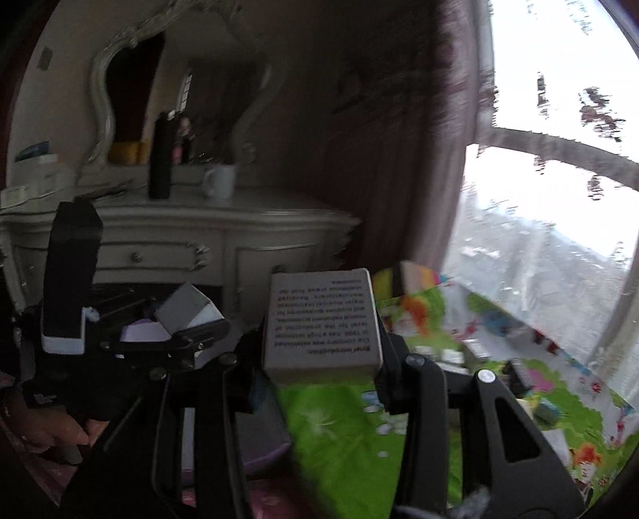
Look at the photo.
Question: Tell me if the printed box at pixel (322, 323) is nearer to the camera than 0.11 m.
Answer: Yep.

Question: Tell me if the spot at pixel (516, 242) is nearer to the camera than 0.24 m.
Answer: Nope.

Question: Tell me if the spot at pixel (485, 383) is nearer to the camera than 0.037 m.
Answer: Nope.

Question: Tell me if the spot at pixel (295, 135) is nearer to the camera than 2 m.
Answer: Yep.

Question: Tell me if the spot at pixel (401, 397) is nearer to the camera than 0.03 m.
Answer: Nope.

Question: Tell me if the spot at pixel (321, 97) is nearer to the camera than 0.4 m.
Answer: Nope.

